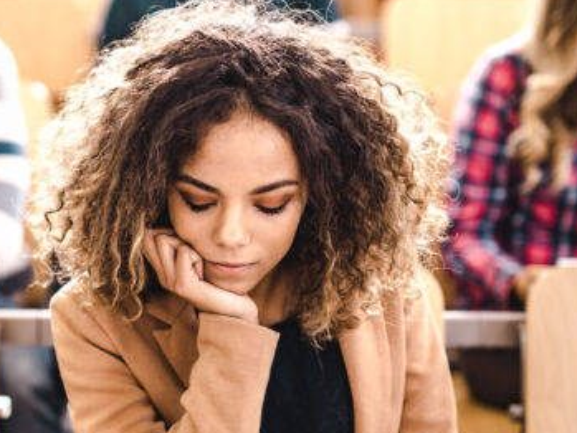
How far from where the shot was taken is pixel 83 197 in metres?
1.53

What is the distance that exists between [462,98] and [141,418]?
4.21ft

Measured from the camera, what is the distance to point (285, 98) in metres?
1.47

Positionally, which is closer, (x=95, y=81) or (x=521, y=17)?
(x=95, y=81)

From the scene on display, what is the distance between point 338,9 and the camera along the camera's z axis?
388 cm

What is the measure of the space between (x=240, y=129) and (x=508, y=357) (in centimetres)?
107

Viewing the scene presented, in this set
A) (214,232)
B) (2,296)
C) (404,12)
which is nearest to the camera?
(214,232)

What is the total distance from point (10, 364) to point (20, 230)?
0.25 m

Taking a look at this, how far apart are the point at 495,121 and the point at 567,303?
70 centimetres

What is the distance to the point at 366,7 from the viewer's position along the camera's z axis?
174 inches

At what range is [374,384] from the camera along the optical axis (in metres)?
1.50

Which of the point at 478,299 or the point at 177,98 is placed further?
the point at 478,299

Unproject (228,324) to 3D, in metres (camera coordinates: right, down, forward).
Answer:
(-0.06, 0.12, 1.42)

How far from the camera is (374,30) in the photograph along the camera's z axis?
154 inches

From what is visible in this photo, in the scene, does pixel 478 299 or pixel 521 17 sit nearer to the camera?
pixel 478 299

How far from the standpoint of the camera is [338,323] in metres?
1.51

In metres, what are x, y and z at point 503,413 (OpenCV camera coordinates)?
(0.37, 0.34, 2.34)

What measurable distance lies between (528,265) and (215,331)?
1.21m

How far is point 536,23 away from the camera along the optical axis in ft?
8.29

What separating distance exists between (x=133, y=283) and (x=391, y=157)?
0.34 metres

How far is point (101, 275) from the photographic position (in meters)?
1.49

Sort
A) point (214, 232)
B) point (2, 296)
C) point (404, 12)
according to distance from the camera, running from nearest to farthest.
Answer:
point (214, 232), point (2, 296), point (404, 12)

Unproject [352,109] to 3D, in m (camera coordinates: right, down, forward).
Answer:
(0.07, -0.12, 1.53)
